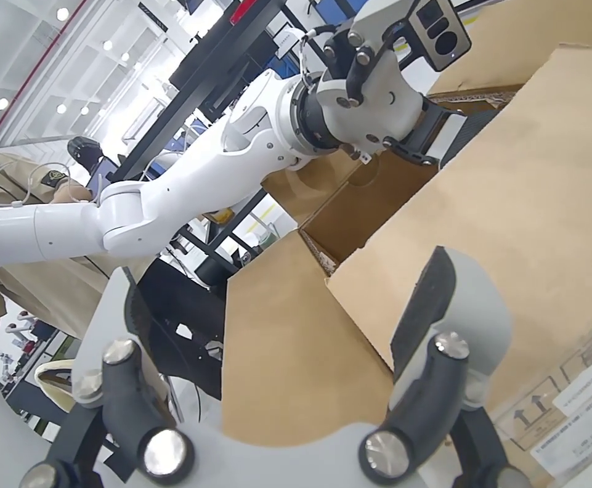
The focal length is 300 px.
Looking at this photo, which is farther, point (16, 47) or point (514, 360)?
point (16, 47)

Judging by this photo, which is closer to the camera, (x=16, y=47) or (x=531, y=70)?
(x=531, y=70)

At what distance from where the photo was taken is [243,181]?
1.102ft

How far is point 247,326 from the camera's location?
0.938 feet

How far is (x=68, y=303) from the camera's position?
2.540 feet

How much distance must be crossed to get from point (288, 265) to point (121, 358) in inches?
10.23

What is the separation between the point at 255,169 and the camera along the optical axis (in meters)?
0.32

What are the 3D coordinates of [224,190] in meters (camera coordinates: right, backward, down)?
(-0.085, -0.348, -0.058)

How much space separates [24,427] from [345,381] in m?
0.43

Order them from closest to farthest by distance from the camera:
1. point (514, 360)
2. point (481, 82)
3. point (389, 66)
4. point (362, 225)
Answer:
point (514, 360) < point (389, 66) < point (481, 82) < point (362, 225)

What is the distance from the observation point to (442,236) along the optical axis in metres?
0.18

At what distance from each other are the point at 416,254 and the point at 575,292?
0.08m

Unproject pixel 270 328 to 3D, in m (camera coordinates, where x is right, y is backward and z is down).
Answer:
(-0.023, -0.266, 0.077)

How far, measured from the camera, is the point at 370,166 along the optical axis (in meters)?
0.39

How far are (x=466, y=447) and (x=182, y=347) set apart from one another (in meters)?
1.02

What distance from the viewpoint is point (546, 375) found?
125mm

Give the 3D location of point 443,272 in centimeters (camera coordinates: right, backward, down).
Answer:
(4.3, -8.9, 0.9)

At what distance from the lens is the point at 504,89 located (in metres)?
0.26

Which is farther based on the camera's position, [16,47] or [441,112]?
[16,47]

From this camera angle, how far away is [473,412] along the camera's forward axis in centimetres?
7.9

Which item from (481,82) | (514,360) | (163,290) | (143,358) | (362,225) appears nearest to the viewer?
(143,358)

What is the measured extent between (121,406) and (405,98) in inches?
8.92

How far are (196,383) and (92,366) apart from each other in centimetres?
102.3
